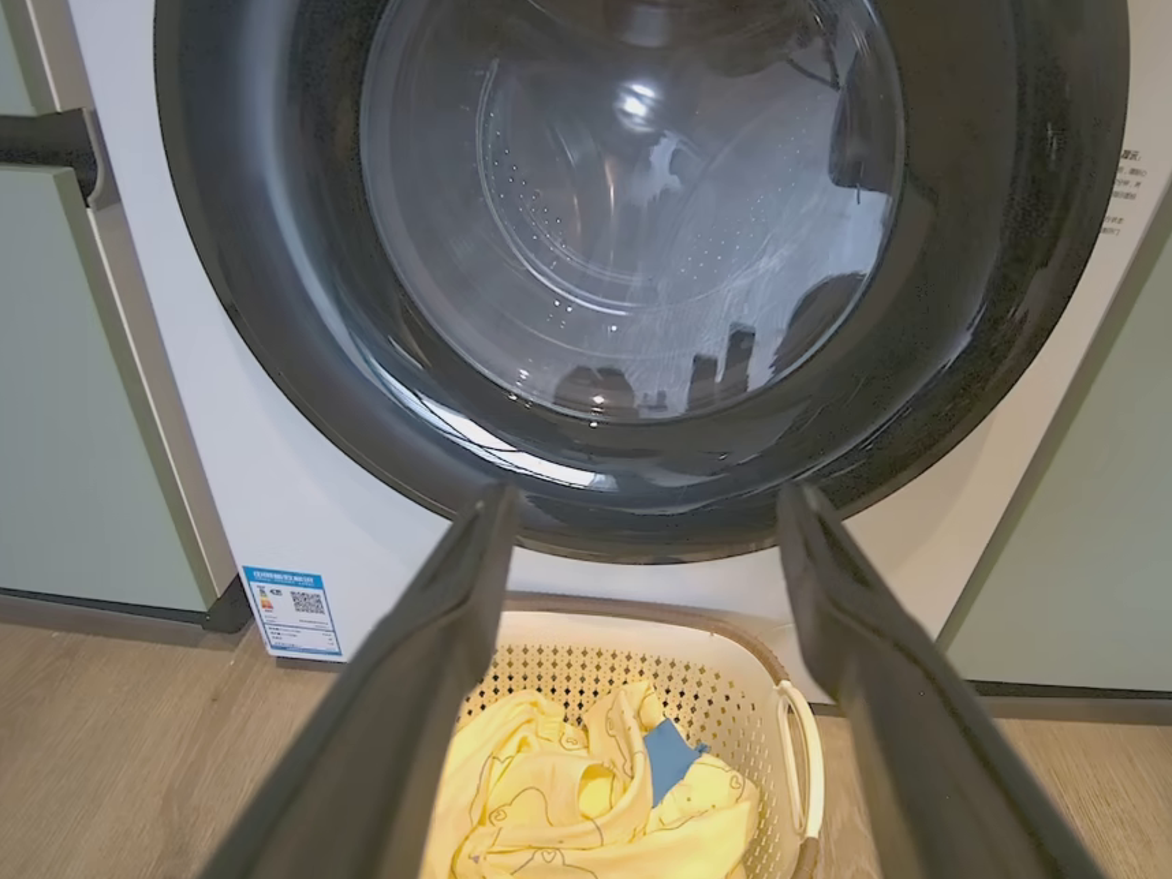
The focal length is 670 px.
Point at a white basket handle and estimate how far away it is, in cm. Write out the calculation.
Position in the image: (807, 803)
Endpoints: (791, 683), (815, 837)
Apparent span = √((815 − 791)² + (837 − 683)²) = 156 px
Physical span ≈ 10.0 cm
Depth = focal length × physical span / apparent span = 670 × 10.0 / 156 = 42.9 cm
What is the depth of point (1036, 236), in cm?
33.0
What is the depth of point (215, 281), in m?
0.372
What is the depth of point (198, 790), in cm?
53.0
